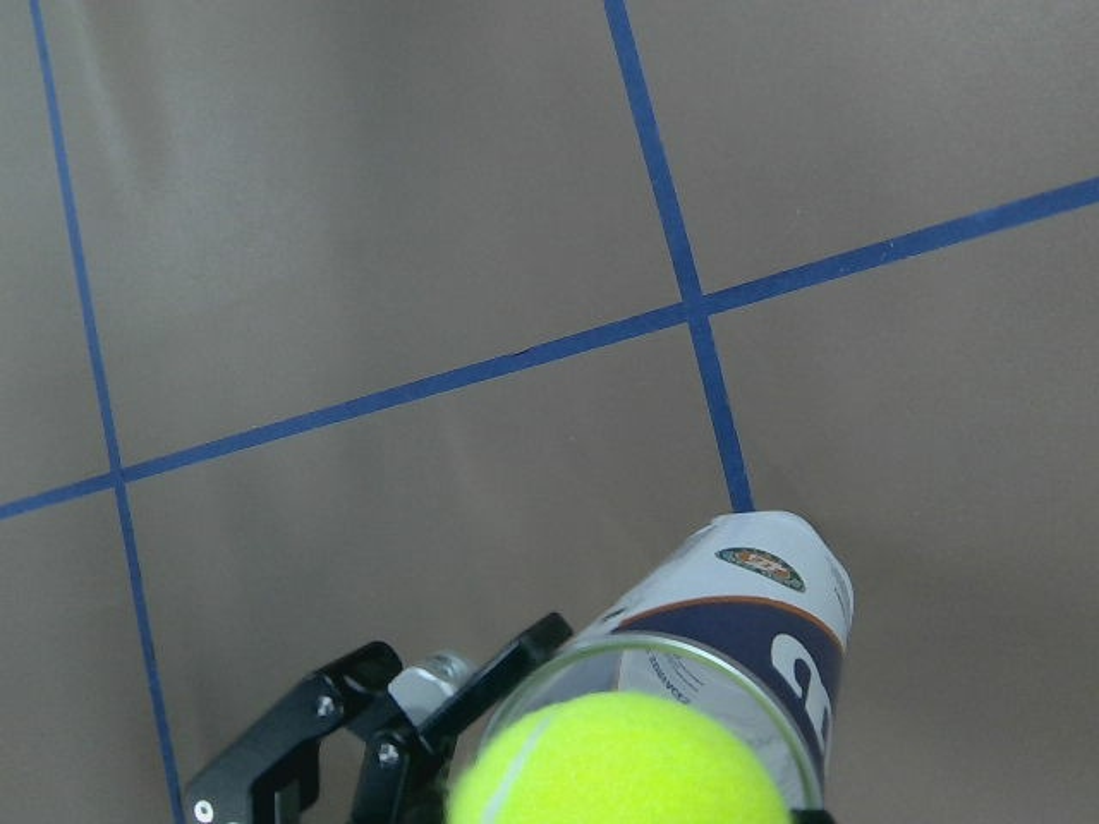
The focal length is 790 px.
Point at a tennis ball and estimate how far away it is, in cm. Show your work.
Pixel: (601, 756)
Edges: (479, 757), (756, 757)
Apparent span = 756 − 479 = 277 px
Real span ≈ 4.8 cm
Depth = focal length × real span / apparent span = 790 × 4.8 / 277 = 13.7 cm
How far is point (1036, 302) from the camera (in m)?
0.32
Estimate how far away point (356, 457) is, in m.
0.45
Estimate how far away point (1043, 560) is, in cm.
32.2
